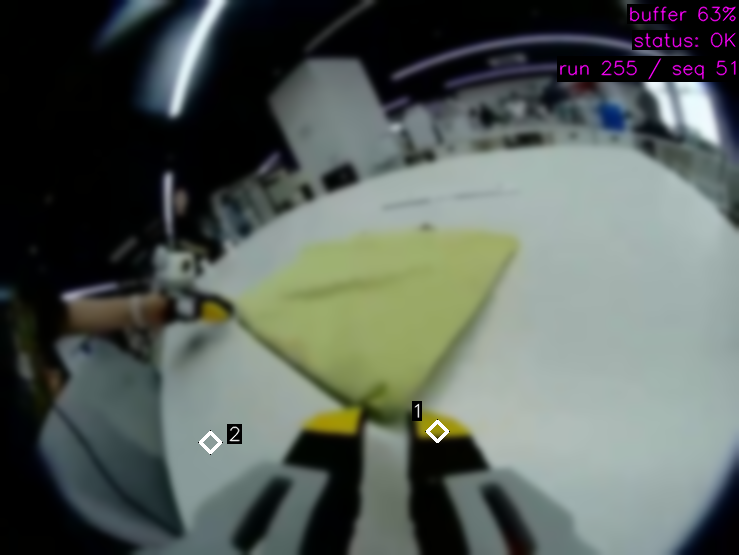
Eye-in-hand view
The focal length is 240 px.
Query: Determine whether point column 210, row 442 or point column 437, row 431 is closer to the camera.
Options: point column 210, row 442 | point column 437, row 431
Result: point column 437, row 431
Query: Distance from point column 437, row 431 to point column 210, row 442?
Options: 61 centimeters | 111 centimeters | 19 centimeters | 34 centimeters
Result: 19 centimeters
